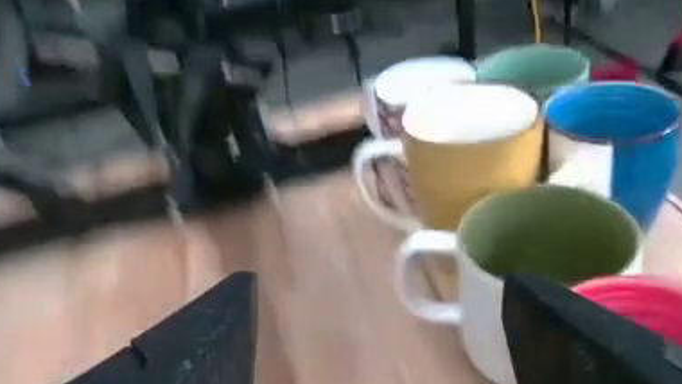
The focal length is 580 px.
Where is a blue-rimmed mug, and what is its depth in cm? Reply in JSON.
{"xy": [612, 119], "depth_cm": 39.9}
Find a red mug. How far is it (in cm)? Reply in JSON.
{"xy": [681, 313], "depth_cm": 25.1}
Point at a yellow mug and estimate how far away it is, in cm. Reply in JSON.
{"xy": [469, 142], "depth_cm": 35.5}
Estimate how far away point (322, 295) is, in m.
0.505
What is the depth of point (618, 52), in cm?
268.8
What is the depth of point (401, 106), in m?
0.450
